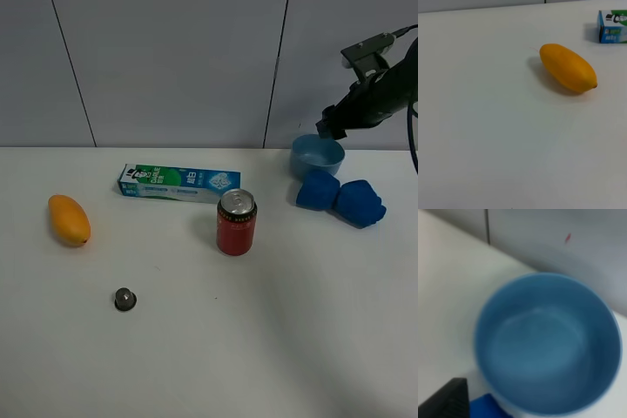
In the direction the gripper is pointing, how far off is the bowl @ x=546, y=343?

About 210 millimeters

